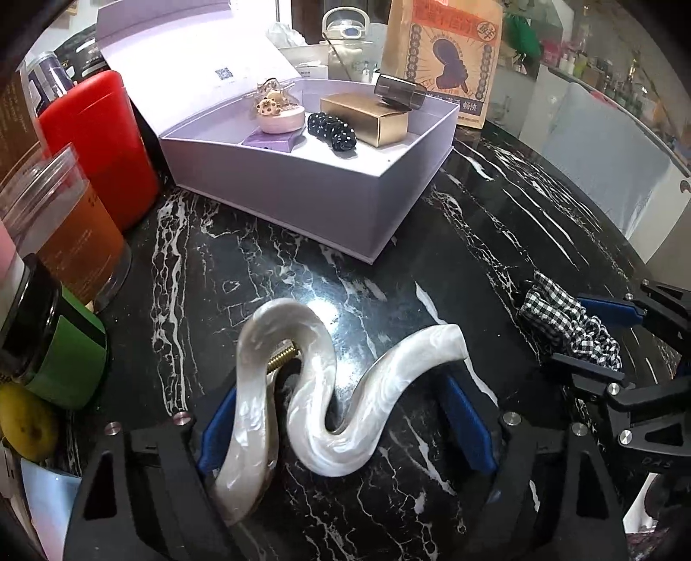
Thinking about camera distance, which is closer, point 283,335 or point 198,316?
point 283,335

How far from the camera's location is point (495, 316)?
13.8cm

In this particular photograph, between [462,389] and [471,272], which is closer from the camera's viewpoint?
[462,389]

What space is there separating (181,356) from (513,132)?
7.893ft

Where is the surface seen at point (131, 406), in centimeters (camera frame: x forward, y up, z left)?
(10.2, -6.4, 11.9)

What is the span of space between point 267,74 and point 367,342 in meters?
0.342

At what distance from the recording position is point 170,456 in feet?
0.166

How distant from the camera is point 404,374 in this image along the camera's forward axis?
8.8 cm

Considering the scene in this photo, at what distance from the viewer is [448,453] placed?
0.098 meters

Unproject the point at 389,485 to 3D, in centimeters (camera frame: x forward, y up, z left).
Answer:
(9.1, -8.3, -1.9)

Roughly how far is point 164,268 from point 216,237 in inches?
1.77

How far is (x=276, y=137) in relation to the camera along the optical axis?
0.751 feet

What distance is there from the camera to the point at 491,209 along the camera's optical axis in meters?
0.197

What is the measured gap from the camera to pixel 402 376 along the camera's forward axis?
8.7 centimetres

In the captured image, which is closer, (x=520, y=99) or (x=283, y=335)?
(x=283, y=335)

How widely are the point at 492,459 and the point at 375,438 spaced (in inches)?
1.55

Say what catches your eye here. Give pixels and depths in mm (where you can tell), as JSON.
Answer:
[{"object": "pink jar", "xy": [279, 116], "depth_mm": 216}, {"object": "black scrunchie", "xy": [332, 132], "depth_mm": 228}, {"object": "red canister", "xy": [103, 147]}, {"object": "open lilac box", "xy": [327, 190], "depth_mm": 132}, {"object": "orange-filled clear jar", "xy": [74, 232]}, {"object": "green jar", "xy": [56, 357]}]

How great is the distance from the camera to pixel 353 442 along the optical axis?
0.249 feet
